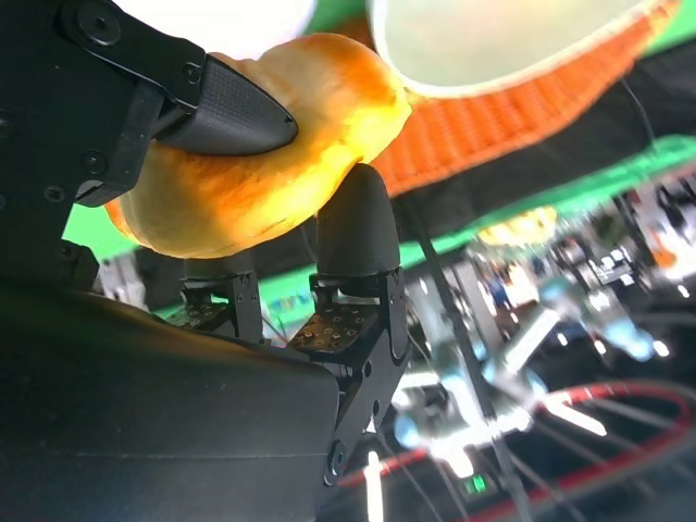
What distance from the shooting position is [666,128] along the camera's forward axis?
0.89 meters

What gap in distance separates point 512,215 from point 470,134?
0.56 m

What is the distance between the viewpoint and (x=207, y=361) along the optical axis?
63 mm

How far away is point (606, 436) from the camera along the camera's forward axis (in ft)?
14.61

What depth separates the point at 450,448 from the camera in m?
1.71

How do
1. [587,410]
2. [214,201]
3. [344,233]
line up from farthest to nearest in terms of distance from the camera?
[587,410] > [344,233] > [214,201]

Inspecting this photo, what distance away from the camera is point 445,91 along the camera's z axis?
0.870 feet

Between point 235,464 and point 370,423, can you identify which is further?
point 370,423

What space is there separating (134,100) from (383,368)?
8.1 centimetres

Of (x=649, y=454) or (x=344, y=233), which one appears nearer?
(x=344, y=233)

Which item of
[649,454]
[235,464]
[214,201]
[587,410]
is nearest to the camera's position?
[235,464]

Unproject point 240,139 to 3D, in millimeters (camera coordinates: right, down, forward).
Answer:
(-24, -25, 87)

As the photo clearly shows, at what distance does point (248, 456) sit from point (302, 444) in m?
0.01

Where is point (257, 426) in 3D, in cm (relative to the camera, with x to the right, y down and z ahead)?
(-1.6, 2.7, 6.7)

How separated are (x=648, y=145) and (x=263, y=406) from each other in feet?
3.53

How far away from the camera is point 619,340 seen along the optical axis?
1.08 m

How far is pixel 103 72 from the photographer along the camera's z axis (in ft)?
0.21

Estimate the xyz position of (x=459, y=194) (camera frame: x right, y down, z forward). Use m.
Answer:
(0.221, -0.139, 0.886)

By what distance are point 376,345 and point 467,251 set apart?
1004 millimetres

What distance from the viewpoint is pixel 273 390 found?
0.232ft

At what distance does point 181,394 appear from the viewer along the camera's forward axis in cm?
5.8

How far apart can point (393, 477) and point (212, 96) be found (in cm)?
546.5
